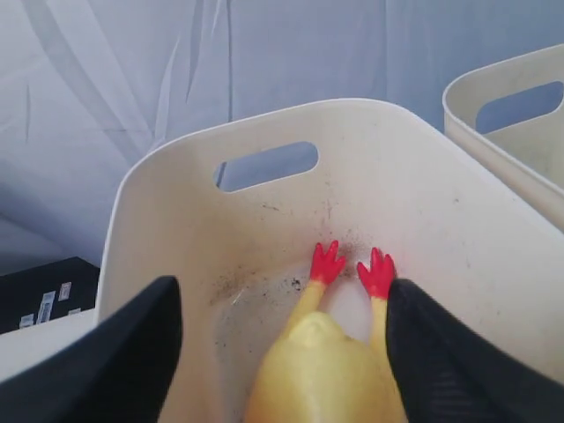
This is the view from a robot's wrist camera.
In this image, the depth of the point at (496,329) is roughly 21.4 centimetres.
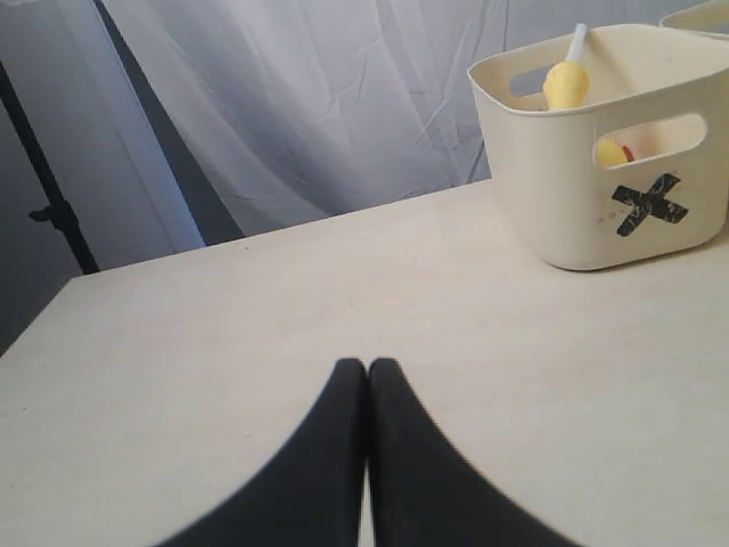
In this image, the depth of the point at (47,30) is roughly 87.8 centimetres.
